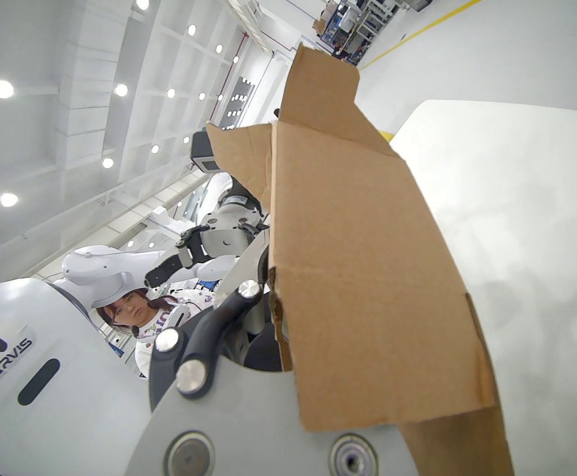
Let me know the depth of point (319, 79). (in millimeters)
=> Depth: 101 millimeters.
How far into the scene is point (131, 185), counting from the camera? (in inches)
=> Estimated at 189.1 inches.
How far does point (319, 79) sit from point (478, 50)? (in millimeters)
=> That's roughly 1571 millimeters.
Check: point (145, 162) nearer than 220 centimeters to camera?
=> No
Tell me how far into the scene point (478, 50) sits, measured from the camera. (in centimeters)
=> Roughly 101.2 centimeters from the viewpoint.
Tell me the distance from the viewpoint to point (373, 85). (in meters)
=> 2.223 meters.
